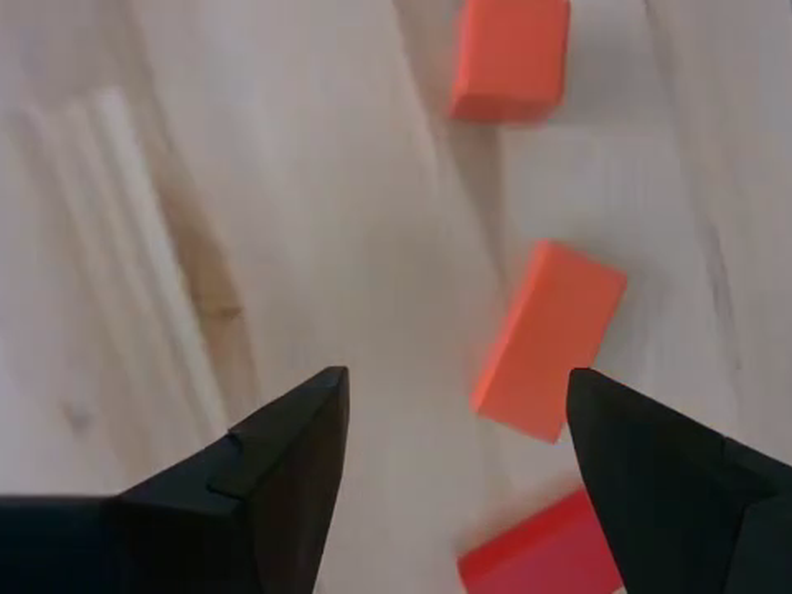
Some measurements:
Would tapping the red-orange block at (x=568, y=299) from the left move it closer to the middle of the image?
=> No.
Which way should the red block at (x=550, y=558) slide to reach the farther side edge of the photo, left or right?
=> Left.
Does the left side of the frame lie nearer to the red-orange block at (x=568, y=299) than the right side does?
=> No.
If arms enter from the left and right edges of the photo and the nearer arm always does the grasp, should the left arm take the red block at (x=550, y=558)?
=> No.
